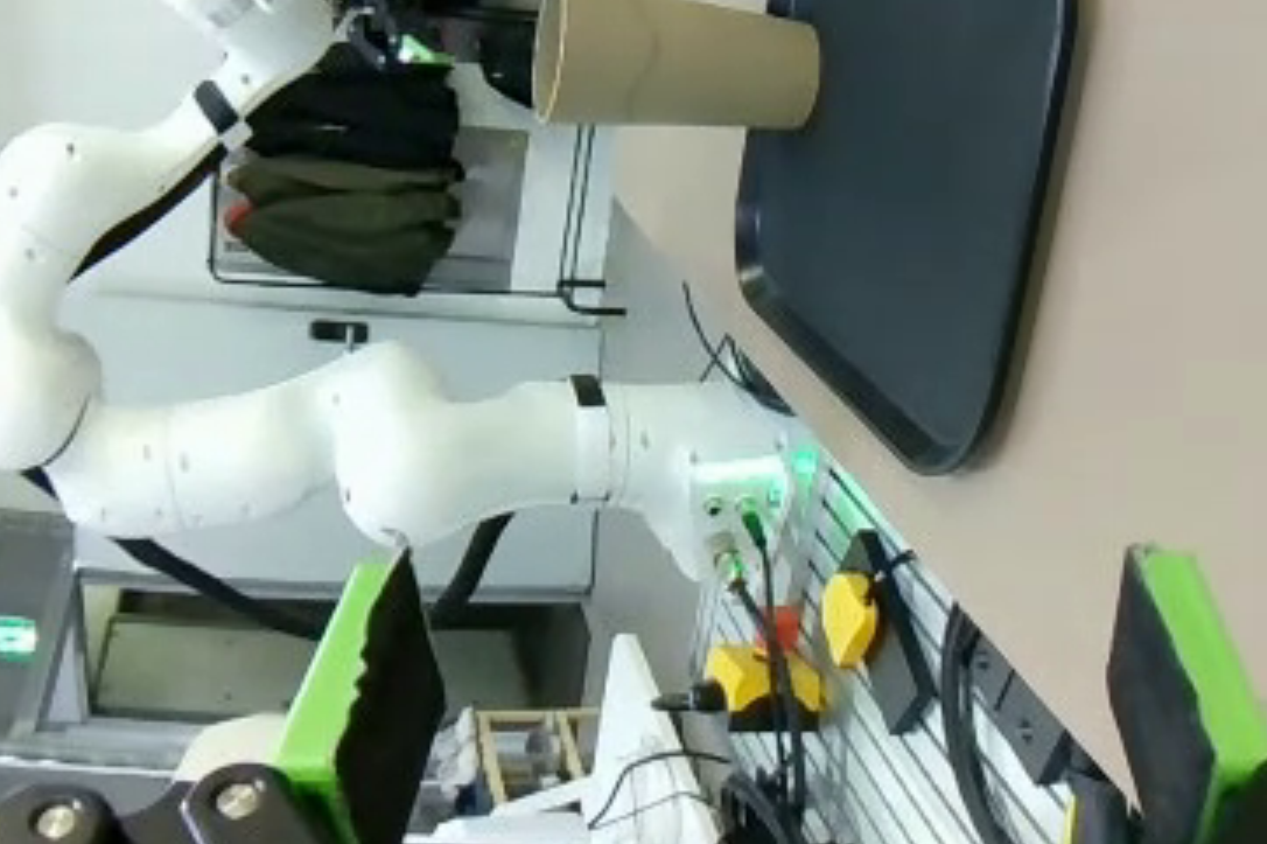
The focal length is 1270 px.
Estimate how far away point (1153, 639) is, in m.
0.12
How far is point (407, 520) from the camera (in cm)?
93.6
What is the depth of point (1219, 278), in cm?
40.5
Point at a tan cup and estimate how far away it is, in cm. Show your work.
Location: (621, 54)
Edges: (672, 125), (680, 0)
Size in the image = √((680 − 672)² + (125 − 0)²) = 125 px
Actual size ≈ 7.2 cm
Distance = focal length × actual size / size in the image = 1270 × 7.2 / 125 = 73.2 cm
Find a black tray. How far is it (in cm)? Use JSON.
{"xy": [887, 218], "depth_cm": 64.7}
